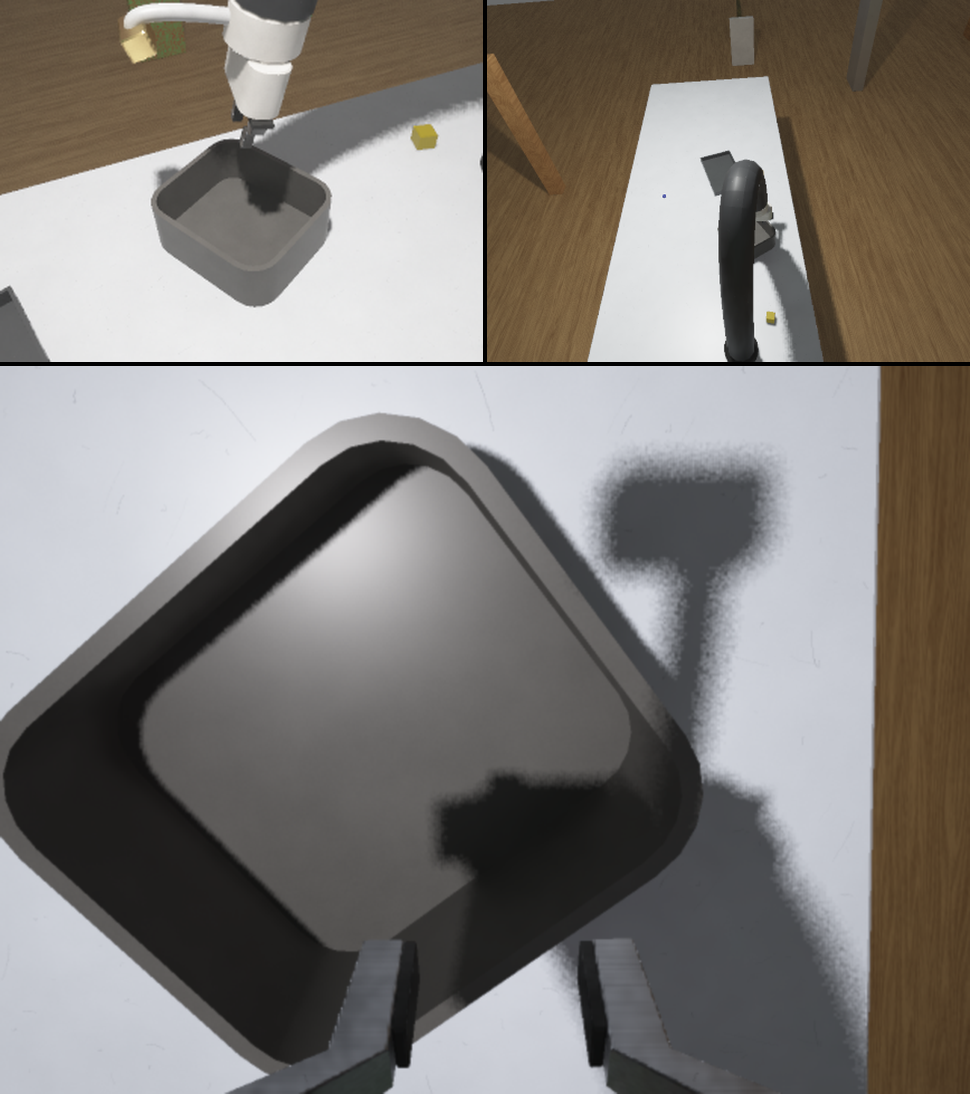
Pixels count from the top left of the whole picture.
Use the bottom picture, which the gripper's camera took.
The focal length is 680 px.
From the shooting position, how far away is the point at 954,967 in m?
1.04

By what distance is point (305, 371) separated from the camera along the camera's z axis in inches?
7.92

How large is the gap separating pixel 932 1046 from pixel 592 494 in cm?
124.8

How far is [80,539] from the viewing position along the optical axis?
213 mm

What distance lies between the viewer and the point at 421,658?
224 millimetres

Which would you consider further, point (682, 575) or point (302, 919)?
point (302, 919)

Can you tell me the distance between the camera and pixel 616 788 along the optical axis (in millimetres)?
227

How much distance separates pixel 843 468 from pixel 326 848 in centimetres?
21.3

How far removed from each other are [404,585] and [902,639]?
0.89 m

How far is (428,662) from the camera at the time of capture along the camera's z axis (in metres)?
0.22

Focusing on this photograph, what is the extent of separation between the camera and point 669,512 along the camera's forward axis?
8.47 inches

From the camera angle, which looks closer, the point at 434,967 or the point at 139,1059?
the point at 434,967

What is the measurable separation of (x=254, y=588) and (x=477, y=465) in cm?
9.7

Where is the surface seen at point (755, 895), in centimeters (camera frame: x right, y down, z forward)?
(10.2, 6.2, 25.5)

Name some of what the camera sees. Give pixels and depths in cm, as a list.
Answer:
- bin (348,748): 23.2 cm

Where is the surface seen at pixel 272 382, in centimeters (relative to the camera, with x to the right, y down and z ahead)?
(-6.4, -10.3, 20.2)

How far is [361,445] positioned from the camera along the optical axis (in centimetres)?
15.3

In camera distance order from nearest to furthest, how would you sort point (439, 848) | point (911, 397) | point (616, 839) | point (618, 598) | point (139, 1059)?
point (616, 839), point (618, 598), point (439, 848), point (139, 1059), point (911, 397)
